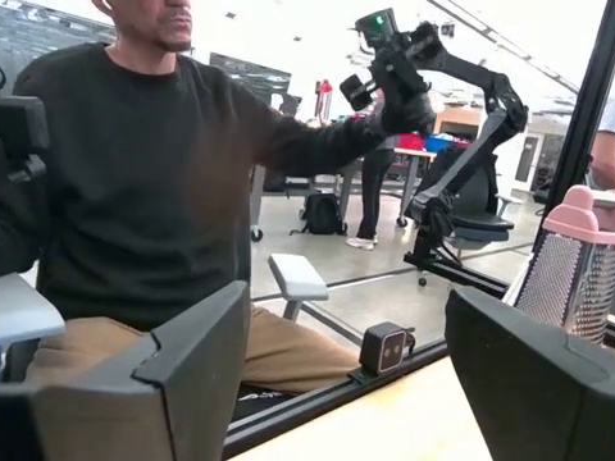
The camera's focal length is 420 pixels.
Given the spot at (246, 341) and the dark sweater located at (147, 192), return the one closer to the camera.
The spot at (246, 341).
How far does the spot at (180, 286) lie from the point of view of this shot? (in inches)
26.4 inches.
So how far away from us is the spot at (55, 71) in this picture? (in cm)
59.7 centimetres.
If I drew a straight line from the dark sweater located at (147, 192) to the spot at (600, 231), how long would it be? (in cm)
65.7 centimetres.
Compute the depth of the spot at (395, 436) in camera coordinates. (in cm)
38.7 centimetres.
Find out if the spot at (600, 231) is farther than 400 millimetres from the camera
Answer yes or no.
Yes.
